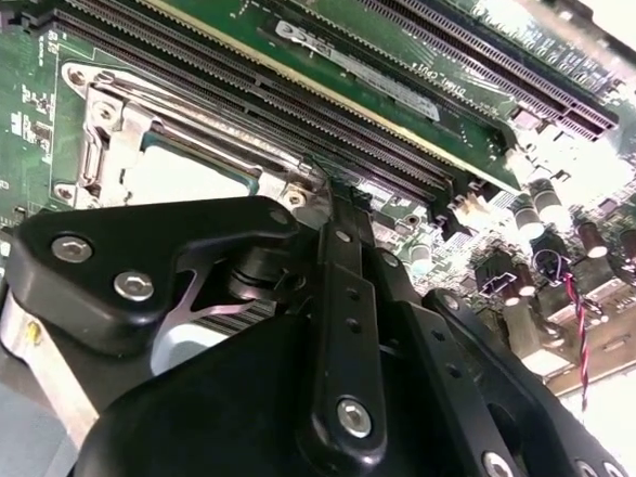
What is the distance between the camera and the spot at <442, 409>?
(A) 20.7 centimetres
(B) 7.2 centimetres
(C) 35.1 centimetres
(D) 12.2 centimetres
(B) 7.2 centimetres
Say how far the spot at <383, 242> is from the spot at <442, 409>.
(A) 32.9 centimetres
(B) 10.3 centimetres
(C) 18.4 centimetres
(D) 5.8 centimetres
(B) 10.3 centimetres
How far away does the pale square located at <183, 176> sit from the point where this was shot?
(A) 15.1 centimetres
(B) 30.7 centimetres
(A) 15.1 centimetres
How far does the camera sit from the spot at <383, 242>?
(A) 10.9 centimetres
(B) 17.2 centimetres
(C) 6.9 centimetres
(B) 17.2 centimetres
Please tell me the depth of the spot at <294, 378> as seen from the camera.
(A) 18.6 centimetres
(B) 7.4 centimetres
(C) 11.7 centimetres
(B) 7.4 centimetres
